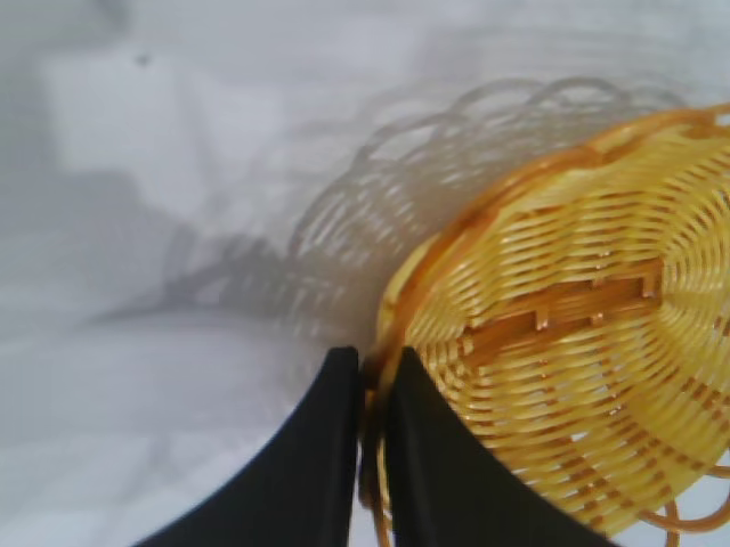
Question: Answer this for the image: point 346,230 closer to the camera than point 87,245?
Answer: no

Question: farther from camera: point 55,207 than point 318,307?
Answer: no

Question: Looking at this photo, what's the depth of point 292,116? A rough figure will do. Write numbers in words.
Answer: thirteen centimetres

Question: What is the depth value of point 278,152? A rough figure will do. Write numbers in words.
Answer: thirteen centimetres

